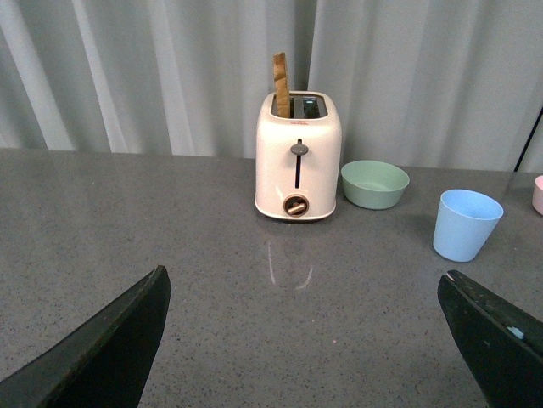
1. Where in the image can you see the cream toaster?
(298,155)
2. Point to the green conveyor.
no green conveyor in this image
